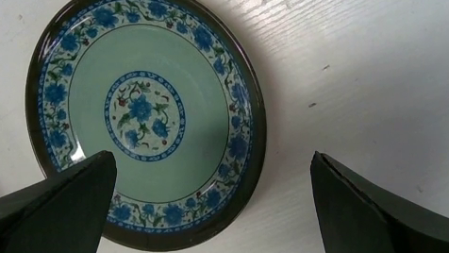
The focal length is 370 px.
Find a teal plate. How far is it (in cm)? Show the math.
Position in the image: (139, 76)
Opposite edges: (54, 16), (241, 208)
Apparent size = √((241 − 54)² + (208 − 16)²) = 268 px
Actual size ≈ 14.8 cm
Distance from the camera = focal length × actual size ÷ apparent size = 370 × 14.8 ÷ 268 = 20.4 cm
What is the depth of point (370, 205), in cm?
9.1
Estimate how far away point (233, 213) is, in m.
0.195
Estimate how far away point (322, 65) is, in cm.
20.0
